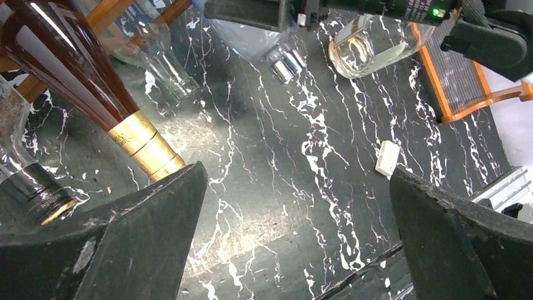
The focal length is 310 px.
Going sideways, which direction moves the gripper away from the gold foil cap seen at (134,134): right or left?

Right.

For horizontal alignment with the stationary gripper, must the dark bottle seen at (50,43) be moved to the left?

No.

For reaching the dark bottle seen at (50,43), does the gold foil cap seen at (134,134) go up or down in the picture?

Up.

